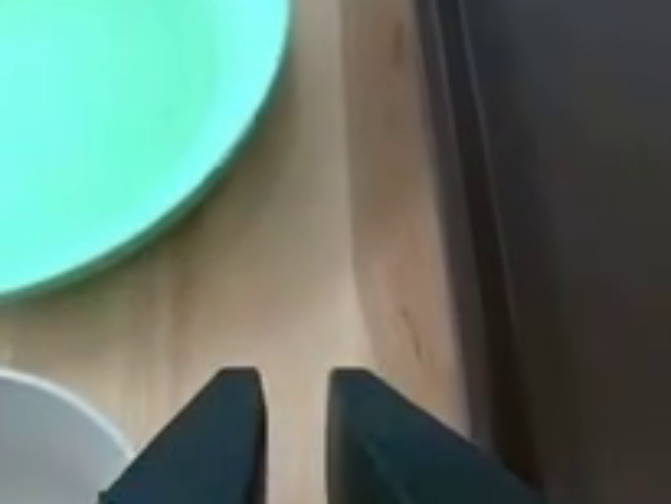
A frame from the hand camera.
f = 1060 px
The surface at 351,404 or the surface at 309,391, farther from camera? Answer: surface at 309,391
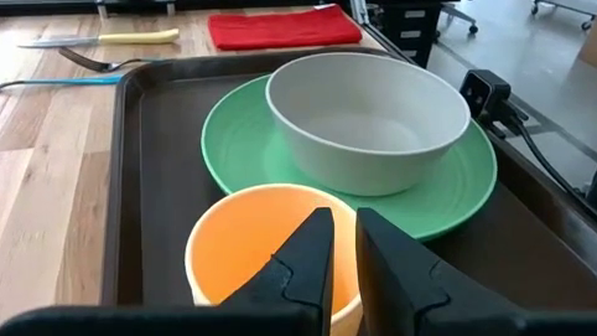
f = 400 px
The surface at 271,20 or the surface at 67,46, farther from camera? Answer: surface at 271,20
